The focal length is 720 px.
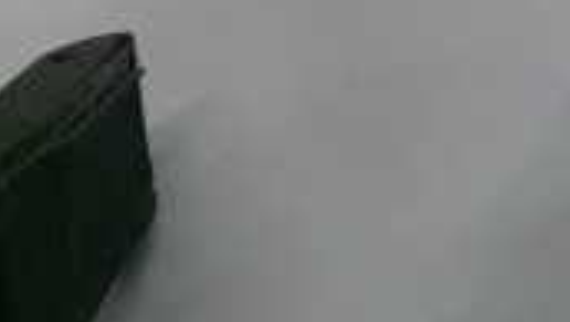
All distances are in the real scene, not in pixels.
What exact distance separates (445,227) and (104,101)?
0.164ft

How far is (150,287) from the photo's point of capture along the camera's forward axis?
0.103 m

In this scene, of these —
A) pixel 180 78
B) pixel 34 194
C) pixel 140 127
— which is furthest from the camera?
pixel 180 78

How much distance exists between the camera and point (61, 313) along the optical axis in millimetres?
76

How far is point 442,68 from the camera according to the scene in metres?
0.112

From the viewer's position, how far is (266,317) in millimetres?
100

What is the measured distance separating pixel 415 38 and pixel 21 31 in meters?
0.064

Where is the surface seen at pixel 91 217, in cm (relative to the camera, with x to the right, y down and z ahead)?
(-2.0, 0.6, 8.1)

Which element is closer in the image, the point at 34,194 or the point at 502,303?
the point at 34,194

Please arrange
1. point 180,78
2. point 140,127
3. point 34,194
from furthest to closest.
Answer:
point 180,78 > point 140,127 > point 34,194

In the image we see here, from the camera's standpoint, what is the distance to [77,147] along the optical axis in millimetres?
77

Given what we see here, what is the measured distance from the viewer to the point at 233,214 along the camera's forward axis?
0.349ft

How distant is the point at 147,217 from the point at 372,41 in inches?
1.73

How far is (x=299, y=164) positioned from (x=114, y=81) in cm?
3.2

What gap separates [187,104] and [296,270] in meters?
0.031

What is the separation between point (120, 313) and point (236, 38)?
4.5 cm

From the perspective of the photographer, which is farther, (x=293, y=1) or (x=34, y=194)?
(x=293, y=1)

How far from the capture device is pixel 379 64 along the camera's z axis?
113 mm

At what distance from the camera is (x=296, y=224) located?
105 mm

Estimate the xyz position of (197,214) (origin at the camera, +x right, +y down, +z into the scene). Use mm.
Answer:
(-12, 7, 107)

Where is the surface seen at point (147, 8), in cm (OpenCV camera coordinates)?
(-2.2, -2.5, 12.1)

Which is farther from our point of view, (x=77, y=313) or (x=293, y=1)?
(x=293, y=1)

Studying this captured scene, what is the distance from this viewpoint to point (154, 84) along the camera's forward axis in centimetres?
11.6
